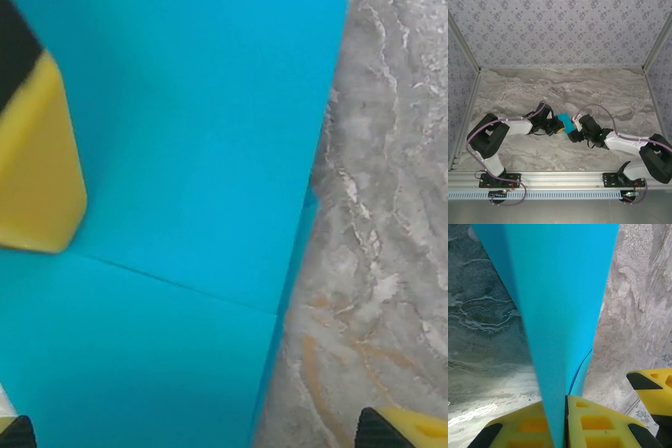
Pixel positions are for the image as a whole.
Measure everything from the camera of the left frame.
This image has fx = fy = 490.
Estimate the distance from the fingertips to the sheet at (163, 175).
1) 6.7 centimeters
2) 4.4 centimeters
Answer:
1) 6.7 centimeters
